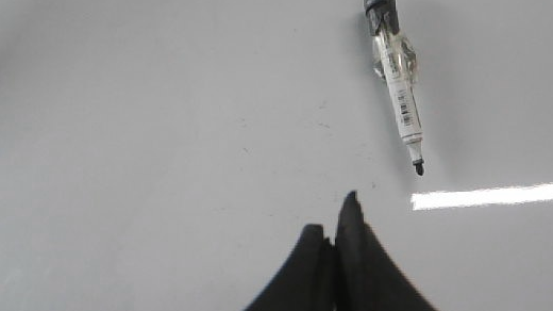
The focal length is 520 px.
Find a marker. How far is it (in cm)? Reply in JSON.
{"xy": [394, 52], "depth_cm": 34.2}
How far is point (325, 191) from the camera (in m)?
0.354
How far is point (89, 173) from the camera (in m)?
0.367
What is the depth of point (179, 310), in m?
0.346
